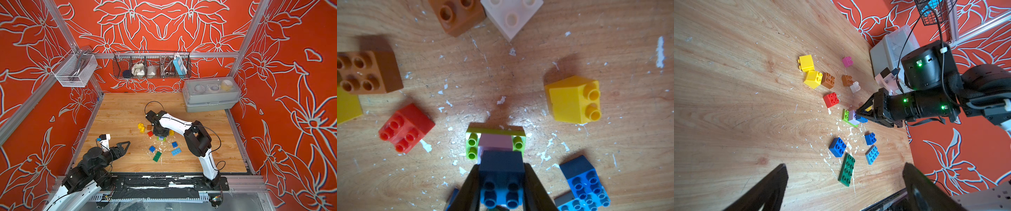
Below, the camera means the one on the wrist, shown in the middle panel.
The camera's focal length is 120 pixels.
50 mm forward along the gripper axis — would that still leave it short of the lilac brick @ 494,141?
A. Yes
B. No
B
Shift the hand to face the lilac brick @ 494,141: how much over and up or down?
left 8 mm, then up 8 mm
How much further along its pointing direction must the tool tip go to reach the level of the red brick @ 406,128?
A. 51 mm
B. 25 mm
C. 12 mm
B
What left-right shift would put the TCP in line with the lime plate @ 472,146?
A. left 33 mm
B. right 33 mm
A
Is the target, the red brick @ 406,128, left or right of where the fingers are?
A. left
B. right
A
